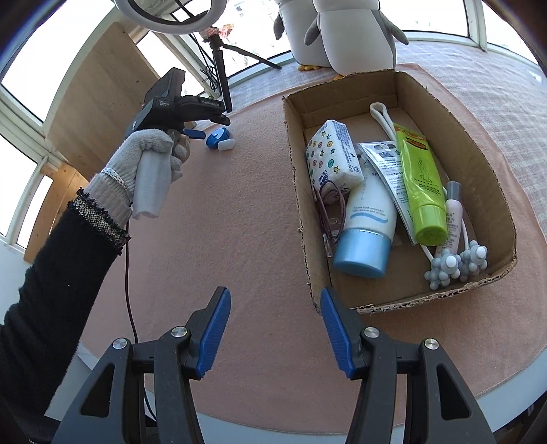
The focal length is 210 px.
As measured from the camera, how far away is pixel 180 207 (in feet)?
1.125

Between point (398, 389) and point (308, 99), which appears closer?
point (398, 389)

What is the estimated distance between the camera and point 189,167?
382 millimetres

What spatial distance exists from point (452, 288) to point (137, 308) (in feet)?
1.431

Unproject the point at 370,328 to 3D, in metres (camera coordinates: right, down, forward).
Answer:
(0.041, 0.040, 0.079)

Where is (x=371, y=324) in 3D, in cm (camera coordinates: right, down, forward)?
(8.5, 7.7, 16.0)

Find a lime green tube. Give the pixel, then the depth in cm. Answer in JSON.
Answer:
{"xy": [418, 181], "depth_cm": 14.3}

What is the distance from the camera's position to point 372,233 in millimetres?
149

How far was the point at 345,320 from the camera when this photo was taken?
0.087 m

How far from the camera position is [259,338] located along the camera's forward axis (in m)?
0.198

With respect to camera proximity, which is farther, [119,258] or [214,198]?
[119,258]

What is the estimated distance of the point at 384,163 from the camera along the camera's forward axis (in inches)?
6.60

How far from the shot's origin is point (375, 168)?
0.169 metres

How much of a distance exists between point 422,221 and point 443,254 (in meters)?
0.029

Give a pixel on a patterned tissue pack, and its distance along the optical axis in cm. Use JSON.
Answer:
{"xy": [334, 158], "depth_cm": 17.5}

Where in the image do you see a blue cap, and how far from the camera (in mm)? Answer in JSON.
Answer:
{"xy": [368, 228], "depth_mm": 152}

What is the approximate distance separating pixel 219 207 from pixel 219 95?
408 millimetres

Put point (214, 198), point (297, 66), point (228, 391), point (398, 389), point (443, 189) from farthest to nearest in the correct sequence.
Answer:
point (297, 66)
point (214, 198)
point (228, 391)
point (443, 189)
point (398, 389)

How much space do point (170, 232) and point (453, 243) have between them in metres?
0.380

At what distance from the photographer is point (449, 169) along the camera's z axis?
0.160 meters

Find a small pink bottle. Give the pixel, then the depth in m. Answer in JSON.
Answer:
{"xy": [453, 215], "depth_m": 0.125}

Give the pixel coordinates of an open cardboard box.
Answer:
(489, 173)
